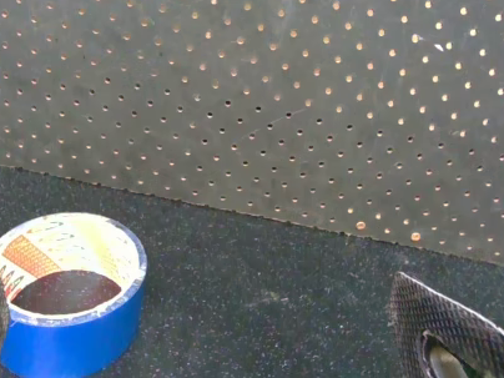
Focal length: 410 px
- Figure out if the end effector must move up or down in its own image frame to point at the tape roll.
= down
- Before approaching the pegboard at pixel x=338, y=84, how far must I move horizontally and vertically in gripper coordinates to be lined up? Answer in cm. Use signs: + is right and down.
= [+10.7, +2.8]
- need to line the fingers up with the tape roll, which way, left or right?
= left
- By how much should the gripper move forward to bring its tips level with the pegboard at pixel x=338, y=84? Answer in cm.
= 24.1
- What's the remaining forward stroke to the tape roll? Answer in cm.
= 6.5
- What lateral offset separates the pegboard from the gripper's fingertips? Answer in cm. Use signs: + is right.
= +10.7
